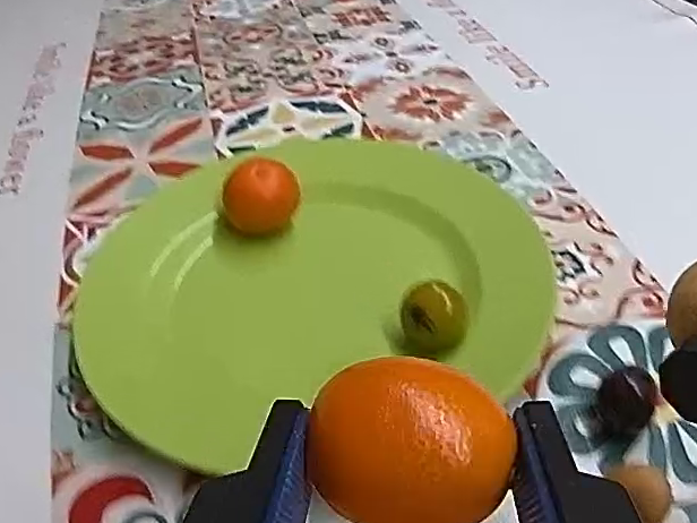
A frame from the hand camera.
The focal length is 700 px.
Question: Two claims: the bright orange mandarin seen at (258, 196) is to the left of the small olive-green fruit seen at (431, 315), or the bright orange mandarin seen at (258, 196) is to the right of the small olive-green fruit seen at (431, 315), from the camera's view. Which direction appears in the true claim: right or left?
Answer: left

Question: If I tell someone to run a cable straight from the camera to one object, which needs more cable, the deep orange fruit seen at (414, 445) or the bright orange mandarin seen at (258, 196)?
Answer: the bright orange mandarin

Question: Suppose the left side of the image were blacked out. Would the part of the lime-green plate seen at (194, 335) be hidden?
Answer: yes

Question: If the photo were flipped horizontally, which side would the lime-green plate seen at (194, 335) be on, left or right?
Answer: right

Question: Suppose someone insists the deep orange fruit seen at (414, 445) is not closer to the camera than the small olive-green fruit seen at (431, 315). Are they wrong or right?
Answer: wrong

